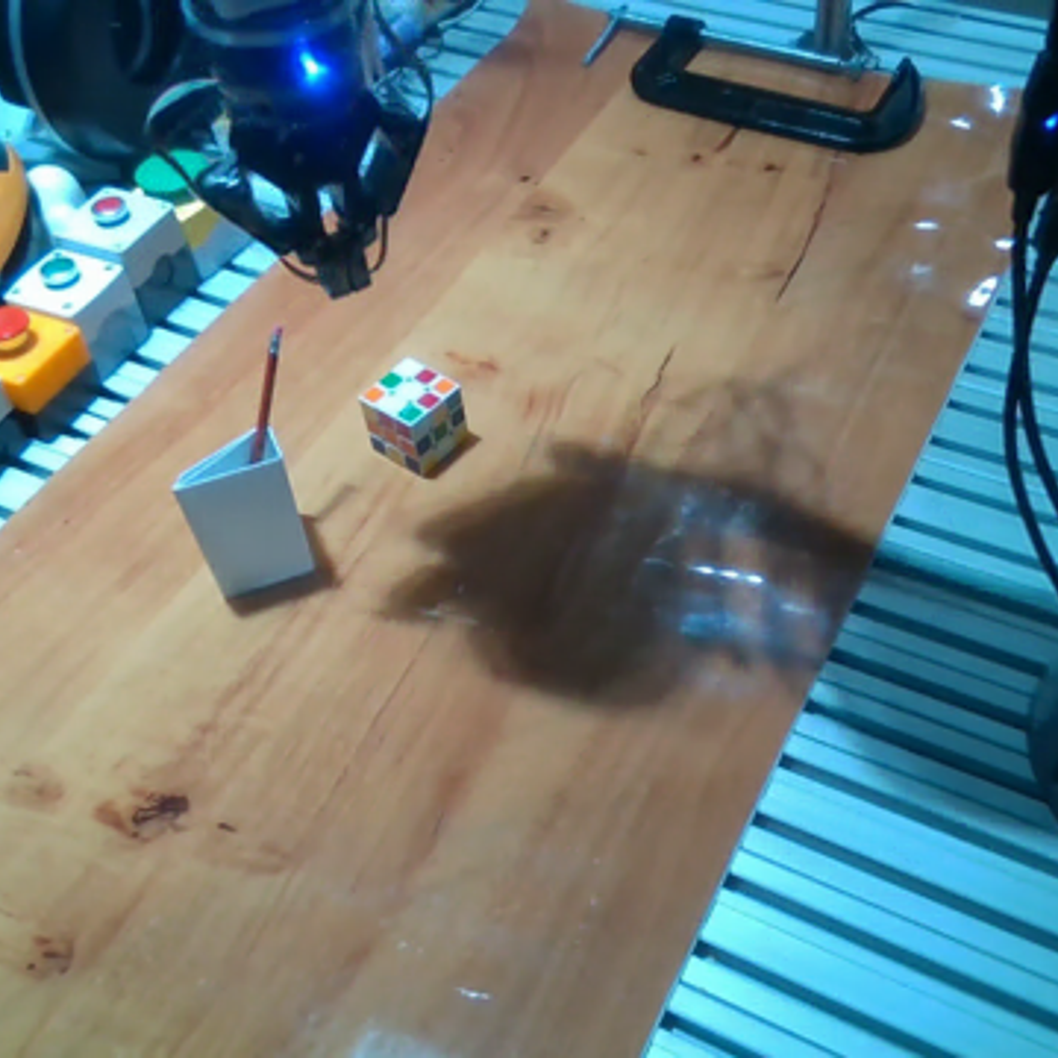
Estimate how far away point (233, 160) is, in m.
0.738
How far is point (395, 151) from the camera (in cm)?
77.1
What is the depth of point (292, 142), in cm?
73.6
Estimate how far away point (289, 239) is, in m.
0.773
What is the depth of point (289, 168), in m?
0.736
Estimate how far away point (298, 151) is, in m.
0.737
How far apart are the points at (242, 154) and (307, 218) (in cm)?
5.2
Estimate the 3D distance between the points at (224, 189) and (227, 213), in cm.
1.3
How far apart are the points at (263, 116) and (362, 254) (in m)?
0.124
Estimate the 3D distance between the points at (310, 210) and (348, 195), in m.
0.023
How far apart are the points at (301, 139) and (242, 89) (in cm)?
5.0
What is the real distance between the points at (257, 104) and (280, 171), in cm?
5.1
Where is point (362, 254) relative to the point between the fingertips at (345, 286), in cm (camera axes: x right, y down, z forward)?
1.4, -1.6, -1.7
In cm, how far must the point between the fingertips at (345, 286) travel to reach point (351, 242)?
3.8
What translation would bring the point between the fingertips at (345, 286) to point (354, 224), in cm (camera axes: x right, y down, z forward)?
1.3, -2.9, -4.0
